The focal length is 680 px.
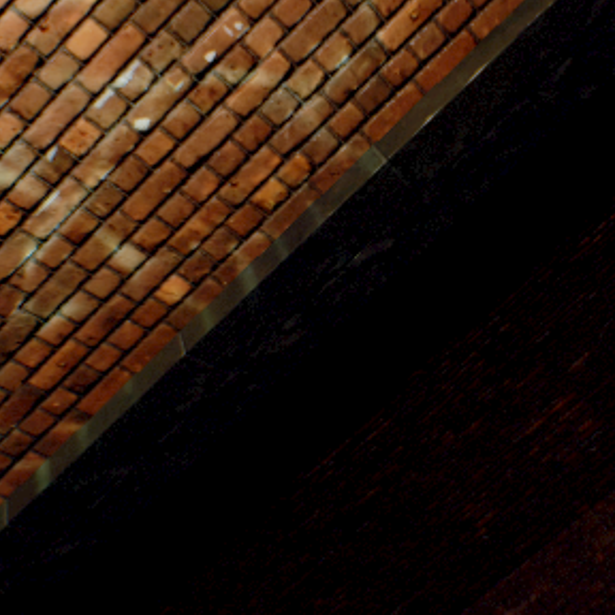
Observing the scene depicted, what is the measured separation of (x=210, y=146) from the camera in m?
2.86

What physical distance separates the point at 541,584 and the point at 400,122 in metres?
5.31

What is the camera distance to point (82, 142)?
2779 millimetres

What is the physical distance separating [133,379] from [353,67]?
1.77 m

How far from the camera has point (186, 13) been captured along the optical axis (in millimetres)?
2569

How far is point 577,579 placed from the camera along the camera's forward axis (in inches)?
247

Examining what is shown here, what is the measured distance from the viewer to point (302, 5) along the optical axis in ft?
8.54

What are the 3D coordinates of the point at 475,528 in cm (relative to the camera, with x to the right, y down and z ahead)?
(158, 201, 627)

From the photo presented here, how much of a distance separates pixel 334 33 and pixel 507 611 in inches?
233

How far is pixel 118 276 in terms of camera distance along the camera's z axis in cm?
312

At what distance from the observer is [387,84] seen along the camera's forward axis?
2.81 m

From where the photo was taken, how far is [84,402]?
3447 millimetres

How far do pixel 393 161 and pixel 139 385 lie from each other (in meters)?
1.57

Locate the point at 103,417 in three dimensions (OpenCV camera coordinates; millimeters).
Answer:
(-926, 502, 3429)

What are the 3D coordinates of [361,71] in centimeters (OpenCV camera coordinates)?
(24, -99, 277)

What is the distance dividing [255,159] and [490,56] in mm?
1073

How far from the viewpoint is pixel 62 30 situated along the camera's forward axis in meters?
2.54
